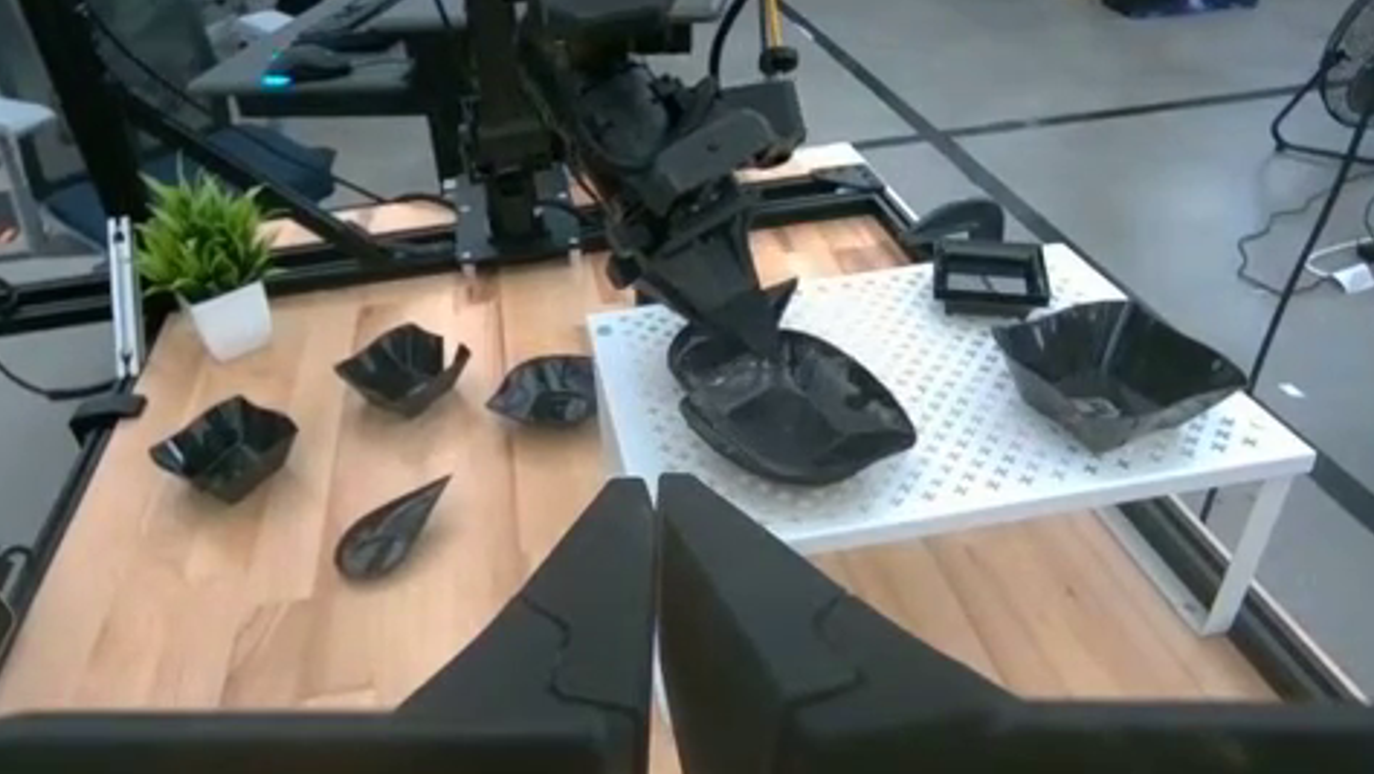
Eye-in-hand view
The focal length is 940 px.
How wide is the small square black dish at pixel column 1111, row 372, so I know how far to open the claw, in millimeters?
92 millimeters
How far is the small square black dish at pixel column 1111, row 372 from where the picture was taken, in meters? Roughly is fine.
0.48 meters
